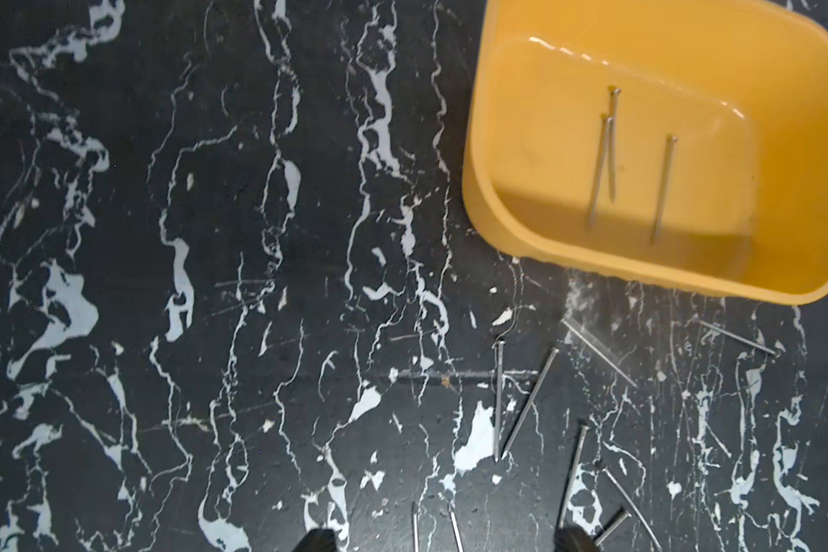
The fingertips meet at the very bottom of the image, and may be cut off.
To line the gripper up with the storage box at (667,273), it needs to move 0.114 meters to the right.
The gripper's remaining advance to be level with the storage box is 0.137 meters.
